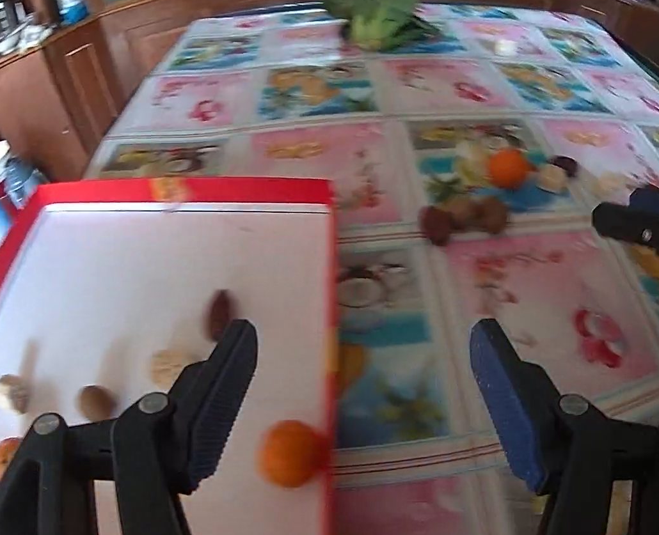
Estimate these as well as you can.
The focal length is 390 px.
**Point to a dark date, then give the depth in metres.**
(x=221, y=307), 0.214 m

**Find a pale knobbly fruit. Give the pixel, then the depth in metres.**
(x=168, y=365), 0.187 m

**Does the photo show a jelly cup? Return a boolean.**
False

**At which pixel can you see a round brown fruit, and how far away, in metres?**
(x=96, y=402), 0.170 m

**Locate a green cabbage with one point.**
(x=378, y=11)

